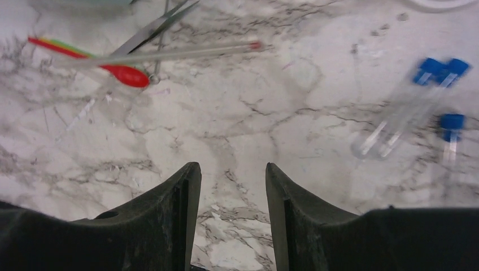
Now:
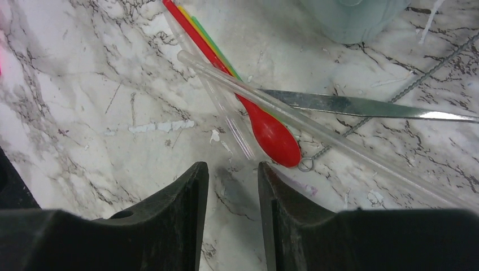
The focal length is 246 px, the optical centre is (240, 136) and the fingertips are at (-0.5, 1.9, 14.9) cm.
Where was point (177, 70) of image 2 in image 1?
[66, 76]
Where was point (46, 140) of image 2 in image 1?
[28, 175]
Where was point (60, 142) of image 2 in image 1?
[37, 169]
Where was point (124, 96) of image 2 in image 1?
[50, 113]
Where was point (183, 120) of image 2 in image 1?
[88, 102]
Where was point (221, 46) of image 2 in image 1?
[77, 46]
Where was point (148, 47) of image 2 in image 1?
[42, 74]
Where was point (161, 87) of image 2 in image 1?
[65, 92]
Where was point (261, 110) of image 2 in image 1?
[117, 66]
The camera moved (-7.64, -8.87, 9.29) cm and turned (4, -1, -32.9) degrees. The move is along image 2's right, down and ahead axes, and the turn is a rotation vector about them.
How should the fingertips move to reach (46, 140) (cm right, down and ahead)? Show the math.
In image 1: (28, 175)
Lens distortion: small
Without the rotation = (28, 175) rotated by (-4, 1, 32.9) degrees = (44, 72)
Disparity in y = 72 - 140 = -68 px
Pixels from centre = 72 - 136 = -64 px
Depth = (focal length * move down - pixels from centre * move ahead) / disparity = (246 * (-8.87) - (-64) * 9.29) / (-68) = (-2182.02 - (-594.56)) / (-68) = -1587.46 / (-68) = 23.3 cm
Right of the camera ≈ -18.7 cm
Down from the camera ≈ 0.3 cm
From the fingertips = (right, down, depth) - fingertips = (-18.7, 0.3, 23.3) - (-0.5, 1.9, 14.9) = (-18.2, -1.6, 8.4) cm
Between the fingers? no
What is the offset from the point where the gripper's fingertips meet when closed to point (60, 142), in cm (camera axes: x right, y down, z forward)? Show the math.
In image 1: (37, 169)
Lens distortion: small
Without the rotation = (37, 169) rotated by (-4, 1, 32.9) degrees = (54, 72)
Disparity in y = 72 - 142 = -70 px
Pixels from centre = 72 - 136 = -64 px
Depth = (focal length * move down - pixels from centre * move ahead) / disparity = (246 * (-8.87) - (-64) * 9.29) / (-70) = (-2182.02 - (-594.56)) / (-70) = -1587.46 / (-70) = 22.7 cm
Right of the camera ≈ -16.9 cm
Down from the camera ≈ 0.5 cm
From the fingertips = (right, down, depth) - fingertips = (-16.9, 0.5, 22.7) - (-0.5, 1.9, 14.9) = (-16.4, -1.4, 7.8) cm
Between the fingers? no
